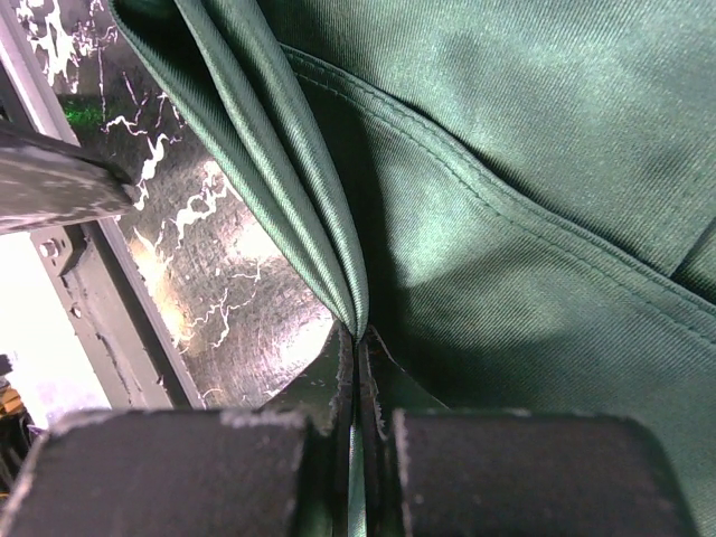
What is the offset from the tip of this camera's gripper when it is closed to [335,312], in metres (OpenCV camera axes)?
(-0.006, -0.008, -0.022)

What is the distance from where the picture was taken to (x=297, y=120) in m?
0.118

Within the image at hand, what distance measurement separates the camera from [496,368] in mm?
122

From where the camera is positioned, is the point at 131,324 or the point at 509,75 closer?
the point at 509,75

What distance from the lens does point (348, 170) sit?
0.434 feet

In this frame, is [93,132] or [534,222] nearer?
[534,222]

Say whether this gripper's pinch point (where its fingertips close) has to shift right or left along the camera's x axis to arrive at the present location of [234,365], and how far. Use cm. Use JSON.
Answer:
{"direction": "left", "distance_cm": 6.4}

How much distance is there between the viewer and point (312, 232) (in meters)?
0.121

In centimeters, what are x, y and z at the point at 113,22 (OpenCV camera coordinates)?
(-11.3, -11.4, 19.7)

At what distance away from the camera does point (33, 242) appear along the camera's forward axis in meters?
0.363

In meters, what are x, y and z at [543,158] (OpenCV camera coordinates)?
(0.042, -0.027, 0.102)

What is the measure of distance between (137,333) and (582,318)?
27.7 cm

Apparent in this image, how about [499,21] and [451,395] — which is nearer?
[499,21]

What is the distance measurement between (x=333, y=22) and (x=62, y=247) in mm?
283

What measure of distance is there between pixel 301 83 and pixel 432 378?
0.321 feet

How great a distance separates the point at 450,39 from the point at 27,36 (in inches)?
11.11

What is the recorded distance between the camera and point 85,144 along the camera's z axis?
0.256 metres

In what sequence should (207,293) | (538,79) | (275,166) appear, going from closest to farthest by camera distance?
(538,79), (275,166), (207,293)

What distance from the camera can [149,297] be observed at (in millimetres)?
264

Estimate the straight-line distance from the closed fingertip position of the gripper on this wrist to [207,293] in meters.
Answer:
0.103

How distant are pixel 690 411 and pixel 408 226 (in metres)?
0.081

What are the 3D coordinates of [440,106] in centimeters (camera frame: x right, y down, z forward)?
(2.0, -4.3, 11.3)

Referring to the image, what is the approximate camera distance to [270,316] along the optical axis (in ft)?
0.625

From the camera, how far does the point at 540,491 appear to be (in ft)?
0.096

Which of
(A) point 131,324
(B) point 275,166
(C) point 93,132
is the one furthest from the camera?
(A) point 131,324

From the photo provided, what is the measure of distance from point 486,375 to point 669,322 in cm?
4.7

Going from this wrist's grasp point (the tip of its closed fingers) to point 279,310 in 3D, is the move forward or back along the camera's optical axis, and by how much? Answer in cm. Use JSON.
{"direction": "forward", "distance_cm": 3.6}
